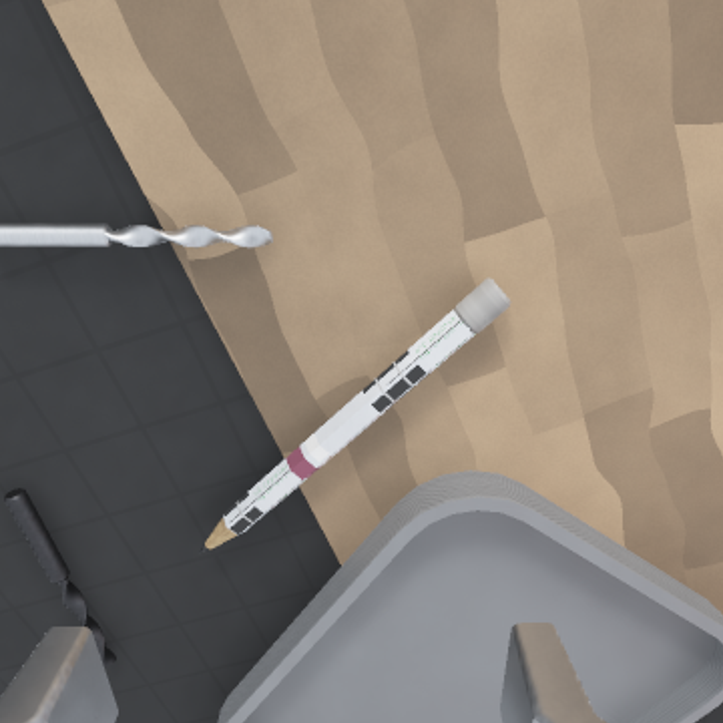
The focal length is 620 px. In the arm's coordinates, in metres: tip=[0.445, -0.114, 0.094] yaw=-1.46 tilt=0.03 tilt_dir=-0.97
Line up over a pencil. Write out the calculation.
Pencil: pixel (364, 408)
Spot straight below the gripper: (329, 399)
Offset right in the picture ≈ 0.011 m
Offset up in the picture ≈ 0.002 m
Picture right, in the arm's axes = (cos(yaw), sin(yaw)) = (cos(-1.46), sin(-1.46)) = (0.111, -0.994)
Picture up, in the arm's axes = (-sin(yaw), cos(yaw)) = (0.994, 0.111)
Move = offset right × picture right + offset up × picture up = 0.011 × (0.111, -0.994) + 0.002 × (0.994, 0.111) = (0.003, -0.011) m
Goal = tip + move = (0.445, -0.114) + (0.003, -0.011) = (0.448, -0.125) m
Length of the move = √(0.003² + (-0.011)²) = 0.011 m
Lined up to begin with (within 0.02 m)? 0.011 < 0.02, so yes
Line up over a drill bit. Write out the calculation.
Drill bit: pixel (107, 233)
Spot straight below the gripper: (329, 399)
Offset right in the picture ≈ -0.057 m
Offset up in the picture ≈ 0.055 m
Picture right, in the arm's axes = (cos(yaw), sin(yaw)) = (cos(-1.46), sin(-1.46)) = (0.111, -0.994)
Picture up, in the arm's axes = (-sin(yaw), cos(yaw)) = (0.994, 0.111)
Move = offset right × picture right + offset up × picture up = -0.057 × (0.111, -0.994) + 0.055 × (0.994, 0.111) = (0.048, 0.063) m
Goal = tip + move = (0.445, -0.114) + (0.048, 0.063) = (0.493, -0.051) m
Length of the move = √(0.048² + 0.063²) = 0.079 m
Lined up to begin with (within 0.02 m)? 0.079 ≥ 0.02, so no
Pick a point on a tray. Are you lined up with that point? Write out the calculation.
Tray: pixel (436, 665)
Spot straight below the gripper: (329, 399)
Offset right in the picture ≈ 0.040 m
Offset up in the picture ≈ -0.123 m
Picture right, in the arm's axes = (cos(yaw), sin(yaw)) = (cos(-1.46), sin(-1.46)) = (0.111, -0.994)
Picture up, in the arm's axes = (-sin(yaw), cos(yaw)) = (0.994, 0.111)
Move = offset right × picture right + offset up × picture up = 0.040 × (0.111, -0.994) + (-0.123) × (0.994, 0.111) = (-0.118, -0.053) m
Goal = tip + move = (0.445, -0.114) + (-0.118, -0.053) = (0.327, -0.167) m
Length of the move = √((-0.118)² + (-0.053)²) = 0.129 m
Lined up (within 0.02 m)? 0.129 ≥ 0.02, so no
